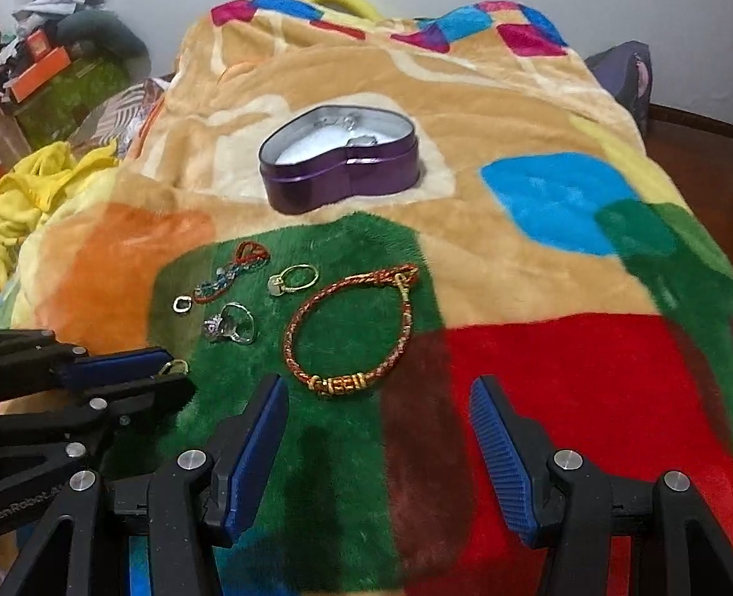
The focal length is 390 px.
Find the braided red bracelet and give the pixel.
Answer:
[353, 325]

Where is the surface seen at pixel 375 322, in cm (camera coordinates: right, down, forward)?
(0.4, 1.1, 16.8)

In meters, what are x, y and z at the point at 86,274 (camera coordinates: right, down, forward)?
(-0.161, -0.012, 0.183)

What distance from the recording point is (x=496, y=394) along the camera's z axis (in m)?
0.100

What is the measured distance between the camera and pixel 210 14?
1.843 ft

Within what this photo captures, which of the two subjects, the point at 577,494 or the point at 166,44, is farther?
the point at 166,44

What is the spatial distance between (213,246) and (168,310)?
0.053 metres

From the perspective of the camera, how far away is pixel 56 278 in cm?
18.1

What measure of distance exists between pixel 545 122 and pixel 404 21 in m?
0.647

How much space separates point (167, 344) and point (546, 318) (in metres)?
0.177

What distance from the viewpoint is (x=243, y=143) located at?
301 mm

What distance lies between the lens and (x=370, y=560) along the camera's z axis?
11.0 centimetres

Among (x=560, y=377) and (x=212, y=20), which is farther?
(x=212, y=20)

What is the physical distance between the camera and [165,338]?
179mm

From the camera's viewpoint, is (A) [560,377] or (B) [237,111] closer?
(A) [560,377]

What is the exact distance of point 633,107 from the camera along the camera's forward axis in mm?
999

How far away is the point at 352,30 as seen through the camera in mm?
607

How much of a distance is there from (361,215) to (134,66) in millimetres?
1969
